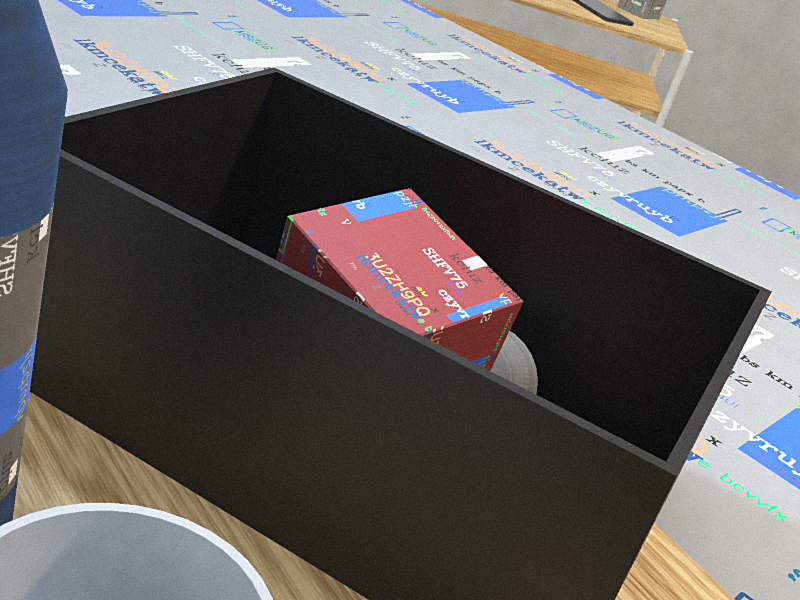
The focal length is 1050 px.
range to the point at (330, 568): 437 mm.
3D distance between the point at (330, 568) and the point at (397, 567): 33 mm.
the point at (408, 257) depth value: 445 mm.
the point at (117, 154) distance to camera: 505 mm.
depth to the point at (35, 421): 471 mm.
